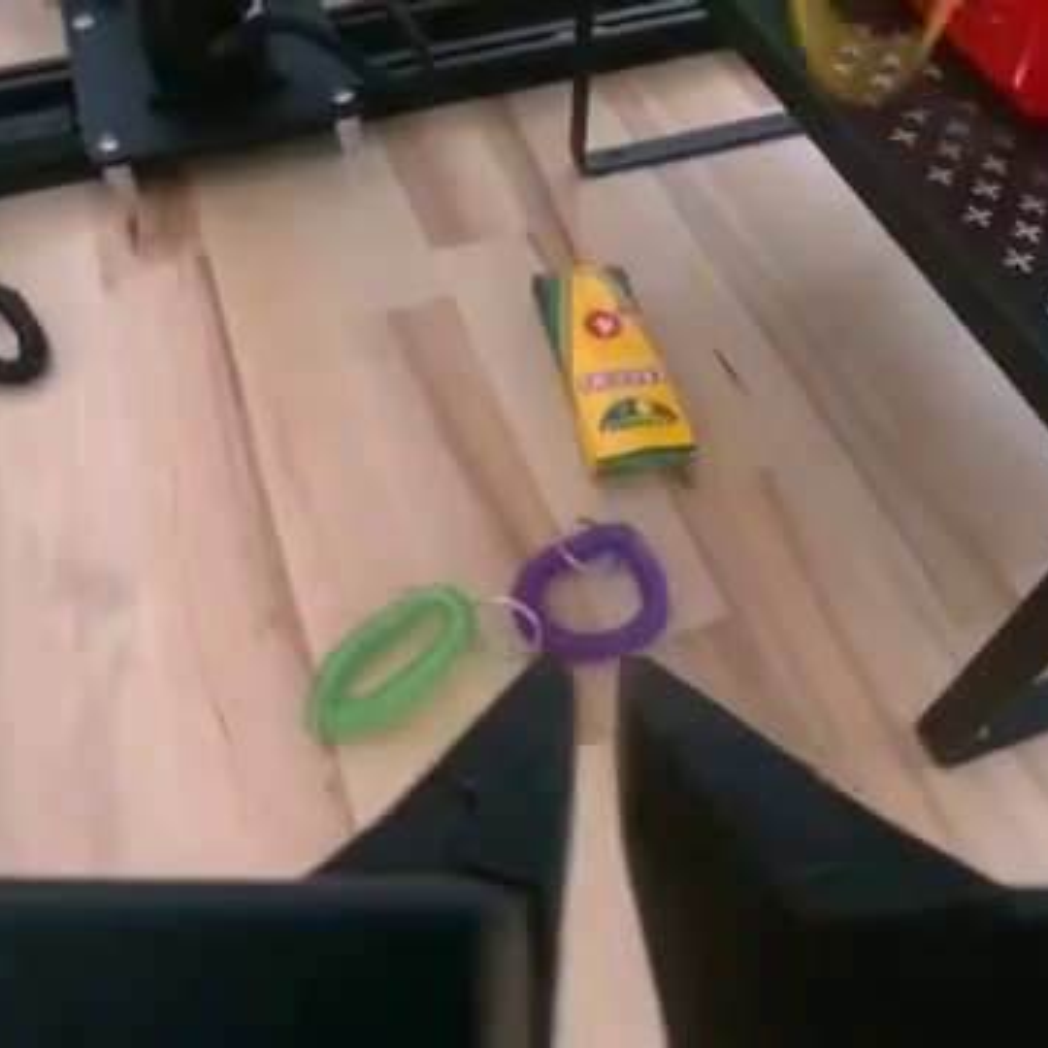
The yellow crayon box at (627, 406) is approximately 3.6 centimetres in width.
